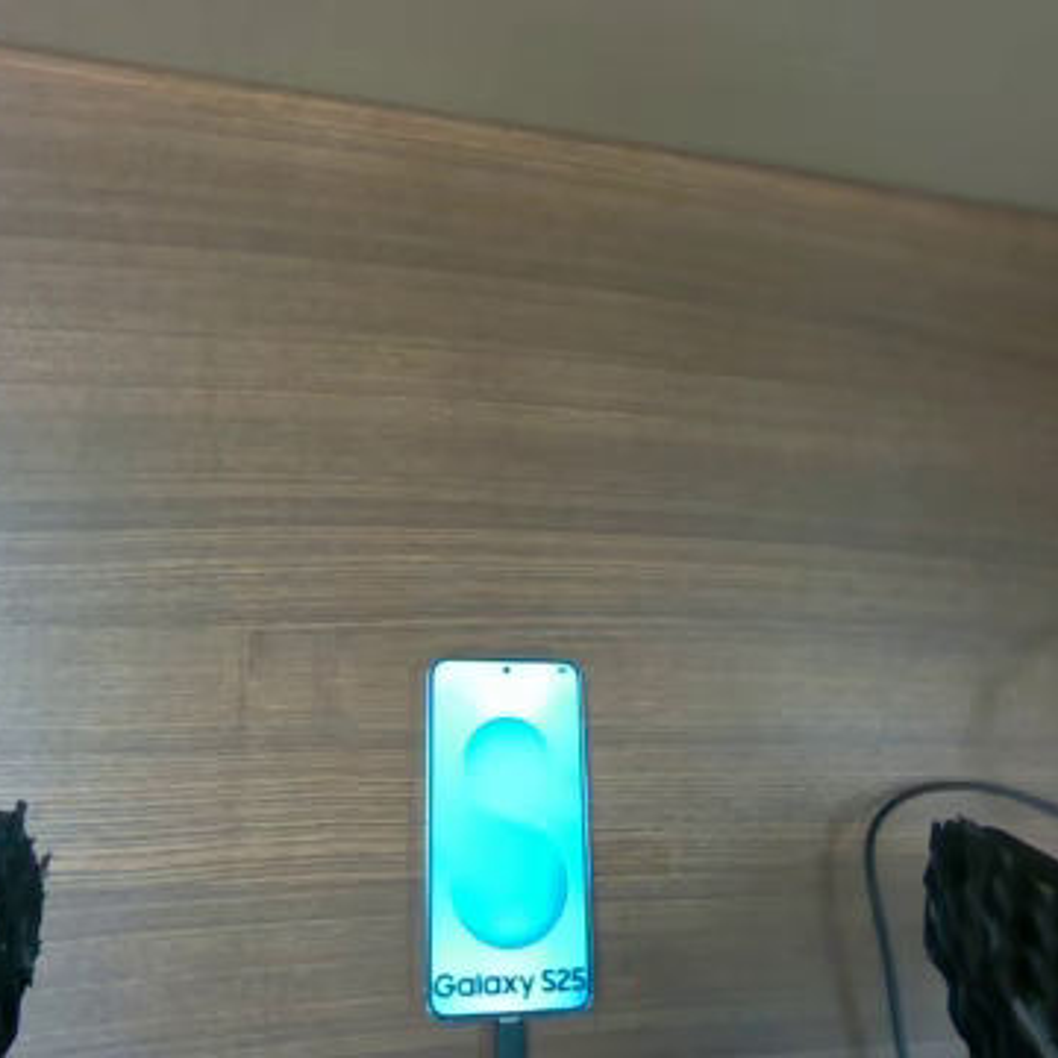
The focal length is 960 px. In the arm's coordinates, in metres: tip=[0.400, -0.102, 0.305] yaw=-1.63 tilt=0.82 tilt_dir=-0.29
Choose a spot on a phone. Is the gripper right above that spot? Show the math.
Phone: at (509, 780)
Where the gripper would land: (304, 857)
Offset right in the picture: about 0.084 m
Offset up in the picture: about 0.033 m
Picture right, in the arm's axes = (cos(yaw), sin(yaw)) = (cos(-1.63), sin(-1.63)) = (-0.059, -0.998)
Picture up, in the arm's axes = (-sin(yaw), cos(yaw)) = (0.998, -0.059)
Move = offset right * picture right + offset up * picture up = 0.084 * (-0.059, -0.998) + 0.033 * (0.998, -0.059) = (0.028, -0.086) m
Goal = tip + move = (0.400, -0.102) + (0.028, -0.086) = (0.428, -0.188) m
Distance to move = sqrt(0.028^2 + (-0.086)^2) = 0.090 m
Lined up (within 0.02 m)? 0.090 >= 0.02, so no
